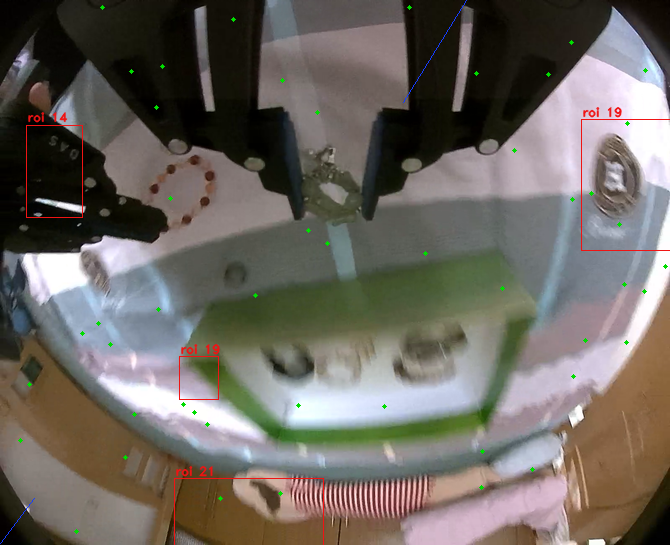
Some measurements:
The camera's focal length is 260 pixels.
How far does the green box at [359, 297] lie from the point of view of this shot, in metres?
0.185 metres.
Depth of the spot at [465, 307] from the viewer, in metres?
0.145 metres.
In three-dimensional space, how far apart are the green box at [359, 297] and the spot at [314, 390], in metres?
0.195 metres.
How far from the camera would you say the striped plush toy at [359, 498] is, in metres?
0.667 metres.
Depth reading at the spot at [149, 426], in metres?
0.695 metres.
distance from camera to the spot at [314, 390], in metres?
0.318 metres.
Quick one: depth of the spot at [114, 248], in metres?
0.216 metres.
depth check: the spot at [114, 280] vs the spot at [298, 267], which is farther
The spot at [114, 280].
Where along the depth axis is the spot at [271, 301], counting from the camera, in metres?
0.213 metres.
